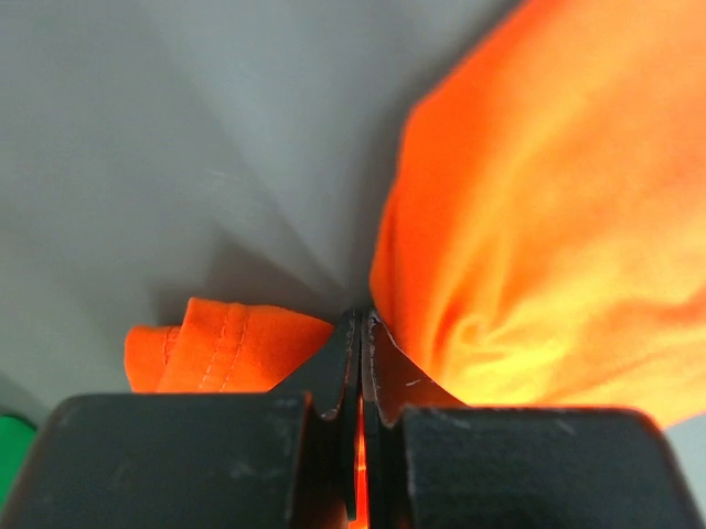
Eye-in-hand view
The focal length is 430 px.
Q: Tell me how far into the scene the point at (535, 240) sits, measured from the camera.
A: 132 millimetres
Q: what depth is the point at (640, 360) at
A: 157 millimetres
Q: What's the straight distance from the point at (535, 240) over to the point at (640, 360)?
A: 70 millimetres
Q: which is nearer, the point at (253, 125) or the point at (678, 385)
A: the point at (253, 125)
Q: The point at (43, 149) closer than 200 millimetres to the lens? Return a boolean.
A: true
